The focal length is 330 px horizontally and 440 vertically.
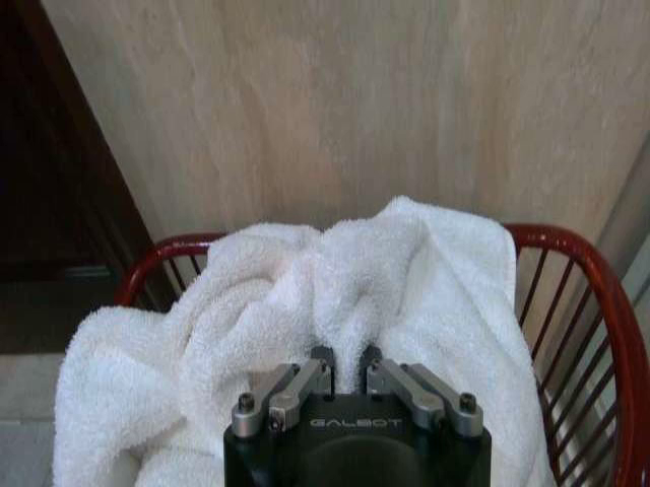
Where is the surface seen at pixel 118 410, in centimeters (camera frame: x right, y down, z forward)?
(-12.5, 7.2, 19.5)

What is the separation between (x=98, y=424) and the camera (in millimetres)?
190

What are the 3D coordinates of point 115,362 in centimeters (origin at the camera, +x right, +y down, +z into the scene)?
(-13.3, 5.4, 20.5)

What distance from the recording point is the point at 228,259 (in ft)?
0.737

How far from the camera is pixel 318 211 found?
0.366 meters

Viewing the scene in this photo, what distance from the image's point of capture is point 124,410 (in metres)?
0.195

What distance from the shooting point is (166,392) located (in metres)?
0.203

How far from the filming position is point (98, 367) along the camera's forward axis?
0.203 meters

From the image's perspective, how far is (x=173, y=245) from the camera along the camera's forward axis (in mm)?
304

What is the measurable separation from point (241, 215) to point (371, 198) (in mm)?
147

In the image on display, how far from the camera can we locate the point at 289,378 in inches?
6.55

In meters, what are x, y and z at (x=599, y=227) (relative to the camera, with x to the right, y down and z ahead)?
(0.289, -0.016, 0.350)

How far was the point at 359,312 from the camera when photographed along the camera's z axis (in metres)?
0.206
